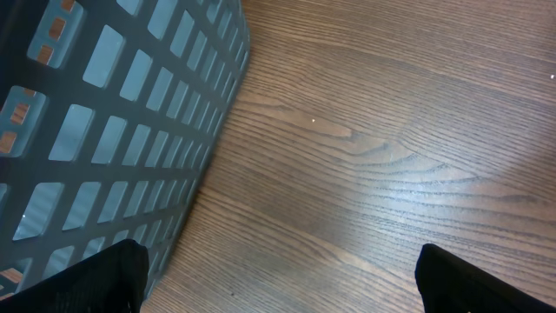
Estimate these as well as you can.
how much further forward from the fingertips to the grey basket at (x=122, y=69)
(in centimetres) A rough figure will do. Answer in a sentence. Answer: The forward offset of the grey basket at (x=122, y=69) from the gripper's fingertips along the tool axis is 7cm.
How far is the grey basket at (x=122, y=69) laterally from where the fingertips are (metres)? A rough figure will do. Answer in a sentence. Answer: Lining my fingers up with the grey basket at (x=122, y=69) takes a sideways move of 0.08m left.
